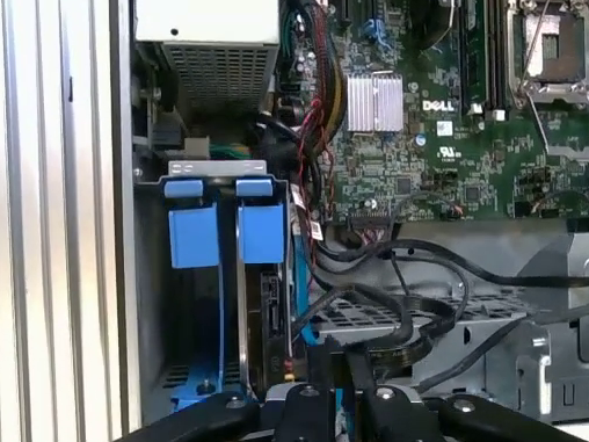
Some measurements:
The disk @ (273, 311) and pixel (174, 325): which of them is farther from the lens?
Pixel (174, 325).
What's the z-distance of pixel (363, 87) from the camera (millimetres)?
351 millimetres.
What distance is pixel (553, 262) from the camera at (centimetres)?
30.8 centimetres.
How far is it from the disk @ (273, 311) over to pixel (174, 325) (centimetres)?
12.2 centimetres.
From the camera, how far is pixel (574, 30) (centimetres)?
38.2 centimetres.
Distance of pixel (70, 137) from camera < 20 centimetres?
Nope.
